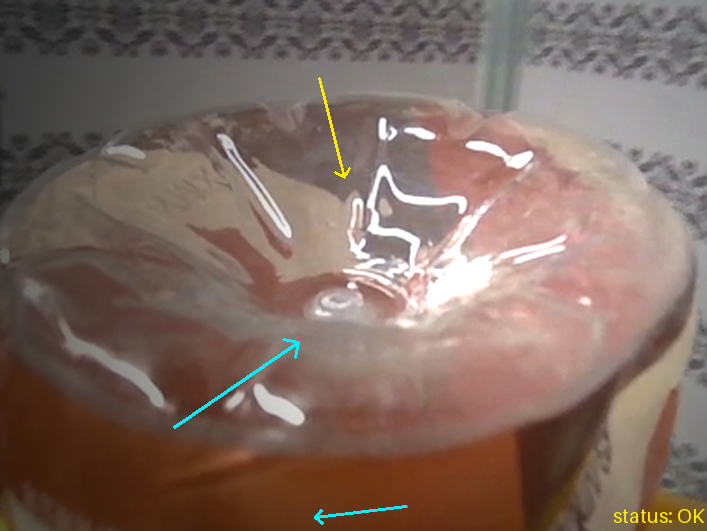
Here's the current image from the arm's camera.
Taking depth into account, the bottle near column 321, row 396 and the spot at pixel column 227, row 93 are 66.0 cm apart.
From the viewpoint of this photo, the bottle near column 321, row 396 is 5.5 cm away.
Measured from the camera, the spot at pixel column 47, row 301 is 6.3 cm away.
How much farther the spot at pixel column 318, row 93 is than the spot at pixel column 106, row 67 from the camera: 11.3 cm.
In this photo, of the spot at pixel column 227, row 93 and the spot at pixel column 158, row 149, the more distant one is the spot at pixel column 227, row 93.
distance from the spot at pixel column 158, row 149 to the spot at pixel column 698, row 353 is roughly 69.1 cm
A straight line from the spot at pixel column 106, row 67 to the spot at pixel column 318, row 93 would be 20.9 cm long.
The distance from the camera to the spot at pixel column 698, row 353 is 68.7 cm.
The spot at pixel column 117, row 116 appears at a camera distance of 63.7 cm.
